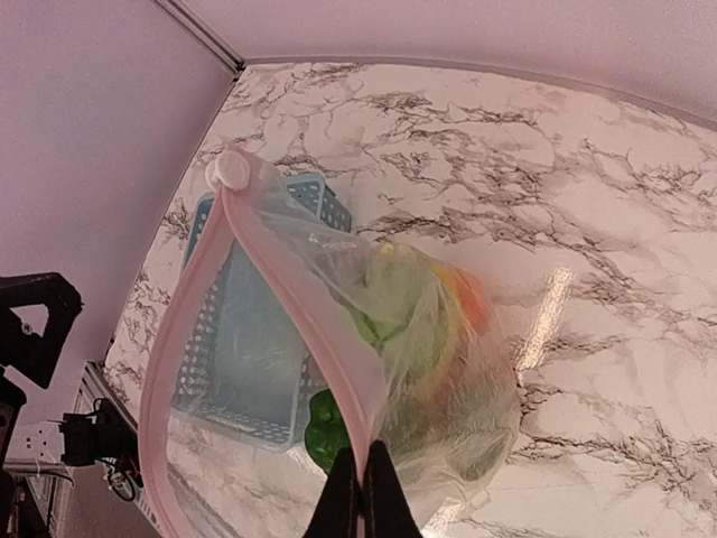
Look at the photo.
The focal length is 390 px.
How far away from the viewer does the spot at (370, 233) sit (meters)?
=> From where the picture was taken, the spot at (370, 233) is about 0.46m away.
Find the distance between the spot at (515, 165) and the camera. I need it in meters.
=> The estimated depth of the spot at (515, 165) from the camera is 0.40m.
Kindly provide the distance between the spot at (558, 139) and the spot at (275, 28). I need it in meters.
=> Going straight from the spot at (558, 139) to the spot at (275, 28) covers 0.51m.
